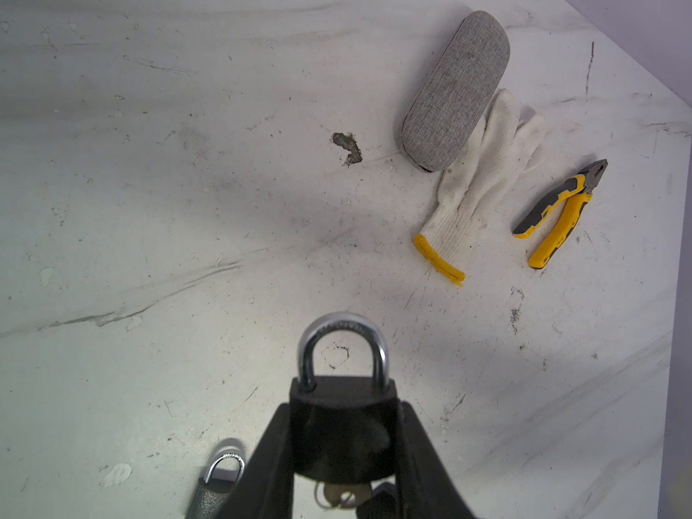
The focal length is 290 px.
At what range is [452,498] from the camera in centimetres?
6.0

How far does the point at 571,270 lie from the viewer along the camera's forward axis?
0.366 metres

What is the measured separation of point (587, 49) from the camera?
380mm

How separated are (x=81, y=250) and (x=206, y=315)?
0.086 m

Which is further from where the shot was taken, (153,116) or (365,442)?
(153,116)

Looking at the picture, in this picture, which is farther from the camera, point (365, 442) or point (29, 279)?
point (29, 279)

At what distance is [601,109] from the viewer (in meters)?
0.390

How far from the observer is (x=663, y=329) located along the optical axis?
447mm

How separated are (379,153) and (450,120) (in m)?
0.065

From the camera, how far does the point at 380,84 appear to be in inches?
10.54

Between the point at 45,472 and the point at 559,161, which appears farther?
the point at 559,161

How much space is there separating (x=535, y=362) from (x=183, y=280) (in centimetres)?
37.6

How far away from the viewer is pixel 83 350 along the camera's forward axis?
0.616ft

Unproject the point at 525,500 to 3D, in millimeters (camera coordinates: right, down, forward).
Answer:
(203, 255, 334)

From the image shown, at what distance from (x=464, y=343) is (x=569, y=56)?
14.34 inches

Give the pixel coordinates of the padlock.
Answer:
(342, 395)

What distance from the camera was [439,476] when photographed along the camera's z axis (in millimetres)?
65

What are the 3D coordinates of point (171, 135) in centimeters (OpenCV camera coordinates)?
(-12.4, -8.3, 20.6)
